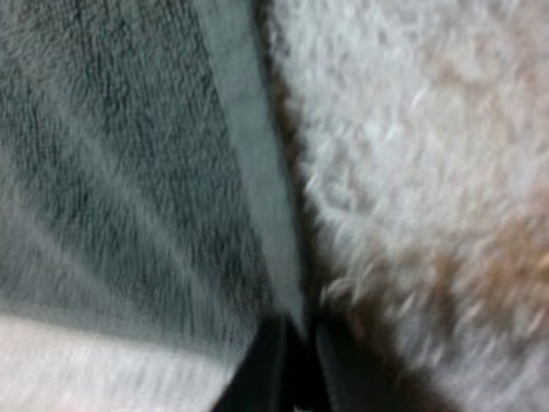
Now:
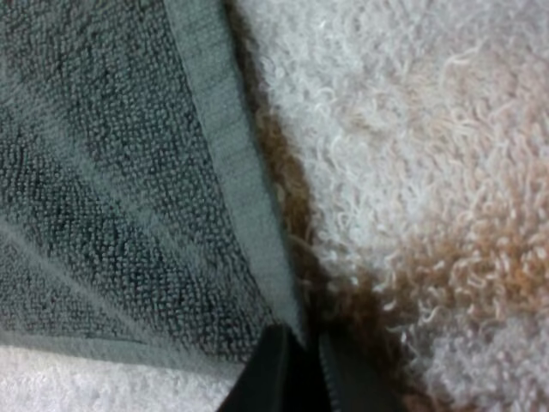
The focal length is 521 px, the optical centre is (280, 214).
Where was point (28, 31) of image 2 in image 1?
out of view
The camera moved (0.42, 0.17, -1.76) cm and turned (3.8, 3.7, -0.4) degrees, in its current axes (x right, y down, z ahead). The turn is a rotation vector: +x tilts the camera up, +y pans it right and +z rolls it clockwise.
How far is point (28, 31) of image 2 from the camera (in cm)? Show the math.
In image 1: out of view, so can't triangulate
Depth ≈ 15.3 cm
